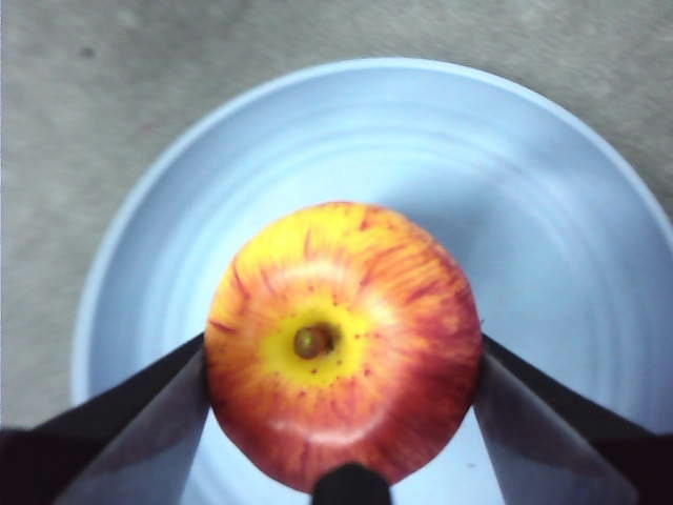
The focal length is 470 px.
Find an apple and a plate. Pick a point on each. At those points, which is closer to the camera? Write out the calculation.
Apple: pixel (344, 334), depth ≈ 10.3 cm
Plate: pixel (559, 237), depth ≈ 17.4 cm
Depths: 10.3 < 17.4
Closer to the camera: apple
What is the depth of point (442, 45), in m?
0.186
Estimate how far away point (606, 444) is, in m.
0.077
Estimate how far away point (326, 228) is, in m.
0.108
